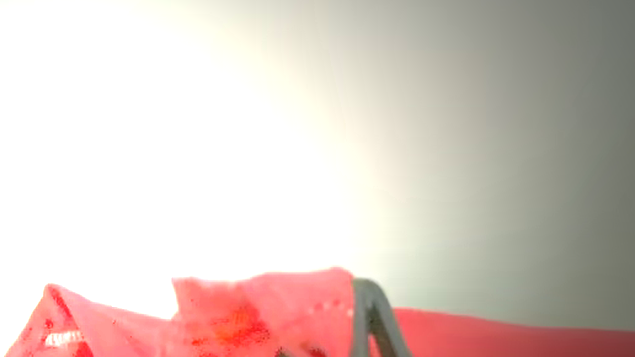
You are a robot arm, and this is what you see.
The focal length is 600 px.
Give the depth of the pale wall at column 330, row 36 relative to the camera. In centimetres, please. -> 42.4 centimetres
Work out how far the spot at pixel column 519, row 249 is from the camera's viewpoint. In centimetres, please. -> 59.2 centimetres
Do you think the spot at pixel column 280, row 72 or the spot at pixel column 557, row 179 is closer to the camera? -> The spot at pixel column 280, row 72
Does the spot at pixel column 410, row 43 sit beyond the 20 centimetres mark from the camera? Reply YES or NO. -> YES
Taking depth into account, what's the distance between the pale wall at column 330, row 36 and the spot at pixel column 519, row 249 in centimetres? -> 30.5 centimetres
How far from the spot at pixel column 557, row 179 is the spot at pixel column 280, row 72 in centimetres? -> 30.4 centimetres
